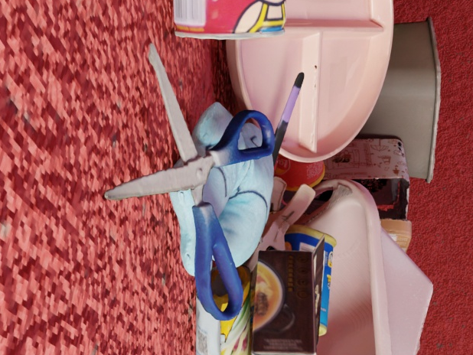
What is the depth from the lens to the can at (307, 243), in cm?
63.7
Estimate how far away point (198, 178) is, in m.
0.379
